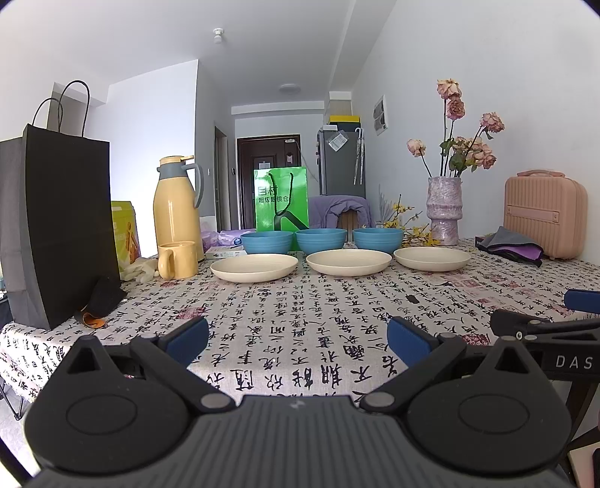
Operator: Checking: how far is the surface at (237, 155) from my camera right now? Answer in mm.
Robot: 5077 mm
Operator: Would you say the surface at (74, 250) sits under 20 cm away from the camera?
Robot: No
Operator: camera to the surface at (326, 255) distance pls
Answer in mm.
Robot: 711 mm
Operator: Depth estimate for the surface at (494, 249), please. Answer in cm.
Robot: 67.1 cm
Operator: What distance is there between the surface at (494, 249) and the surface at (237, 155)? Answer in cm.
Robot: 506.9 cm
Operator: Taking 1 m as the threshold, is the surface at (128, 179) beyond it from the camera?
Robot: Yes
